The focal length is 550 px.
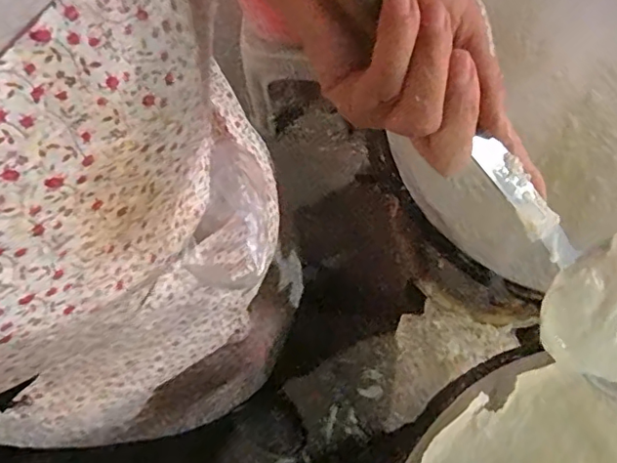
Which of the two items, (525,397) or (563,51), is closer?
(525,397)

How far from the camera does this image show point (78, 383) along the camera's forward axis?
475 mm

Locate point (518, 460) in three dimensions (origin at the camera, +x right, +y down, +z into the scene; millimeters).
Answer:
(173, 186, 448)

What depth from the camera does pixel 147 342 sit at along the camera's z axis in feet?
1.58

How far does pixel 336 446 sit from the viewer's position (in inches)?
51.13

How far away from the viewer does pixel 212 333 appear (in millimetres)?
522

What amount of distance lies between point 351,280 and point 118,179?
114.8 centimetres

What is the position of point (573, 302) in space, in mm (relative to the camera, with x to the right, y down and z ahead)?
(148, 40, 292)

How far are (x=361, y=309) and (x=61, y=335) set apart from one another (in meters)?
1.10

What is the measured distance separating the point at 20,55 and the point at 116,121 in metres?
0.04

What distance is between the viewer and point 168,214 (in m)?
0.33

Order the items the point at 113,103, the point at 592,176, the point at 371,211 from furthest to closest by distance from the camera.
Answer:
the point at 371,211
the point at 592,176
the point at 113,103

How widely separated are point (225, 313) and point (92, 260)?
25.3cm

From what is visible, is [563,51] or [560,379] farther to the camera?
[563,51]

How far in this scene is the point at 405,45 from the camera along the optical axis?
21.3 centimetres

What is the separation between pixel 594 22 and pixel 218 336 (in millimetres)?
504

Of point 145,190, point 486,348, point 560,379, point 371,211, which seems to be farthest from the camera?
point 371,211

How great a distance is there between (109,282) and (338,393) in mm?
1116

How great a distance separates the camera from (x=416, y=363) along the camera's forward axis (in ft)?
3.04

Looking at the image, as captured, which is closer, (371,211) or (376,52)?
(376,52)

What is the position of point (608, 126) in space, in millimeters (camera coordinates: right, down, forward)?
(304, -105, 505)

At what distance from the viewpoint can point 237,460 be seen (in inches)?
51.46

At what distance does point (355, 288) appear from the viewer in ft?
4.50
